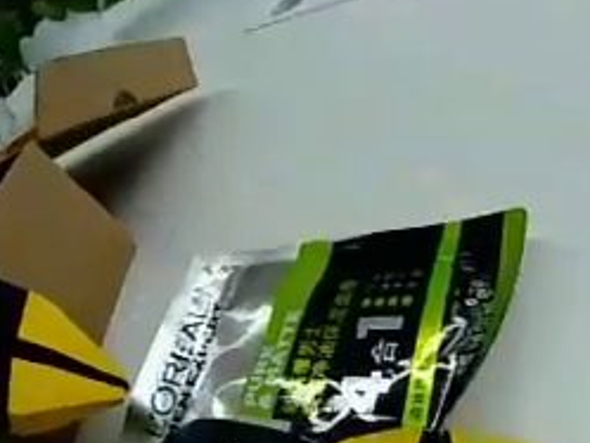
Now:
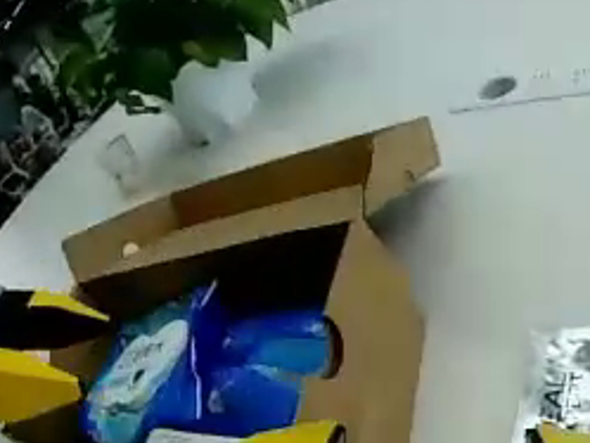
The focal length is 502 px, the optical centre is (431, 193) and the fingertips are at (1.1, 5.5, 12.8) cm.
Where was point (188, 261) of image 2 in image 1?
out of view
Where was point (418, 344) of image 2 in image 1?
[120, 273]
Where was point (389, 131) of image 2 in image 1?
[98, 52]
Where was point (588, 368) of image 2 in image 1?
[230, 297]
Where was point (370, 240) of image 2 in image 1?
[47, 165]
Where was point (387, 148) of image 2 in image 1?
[80, 69]
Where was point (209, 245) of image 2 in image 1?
out of view
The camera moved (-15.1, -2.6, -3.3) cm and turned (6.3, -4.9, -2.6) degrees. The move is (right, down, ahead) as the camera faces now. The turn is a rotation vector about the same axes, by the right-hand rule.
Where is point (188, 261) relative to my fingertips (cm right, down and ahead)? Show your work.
In image 1: out of view, so can't triangulate
Depth ≈ 30.0 cm
Right of the camera ≈ -16.0 cm
Down from the camera ≈ 4.5 cm
From the fingertips = (right, down, depth) − fingertips = (-16.0, 4.5, 30.0) − (1.1, 5.5, 12.8) = (-17.1, -1.0, 17.2) cm
Between the fingers? no
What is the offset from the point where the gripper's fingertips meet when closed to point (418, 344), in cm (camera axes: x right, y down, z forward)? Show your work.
In image 1: (120, 273)
Lens distortion: too large to triangulate
Depth ≈ 27.9 cm
Right of the camera ≈ -0.8 cm
Down from the camera ≈ 8.7 cm
From the fingertips = (right, down, depth) − fingertips = (-0.8, 8.7, 27.9) − (1.1, 5.5, 12.8) = (-1.9, 3.2, 15.1) cm
Between the fingers? no
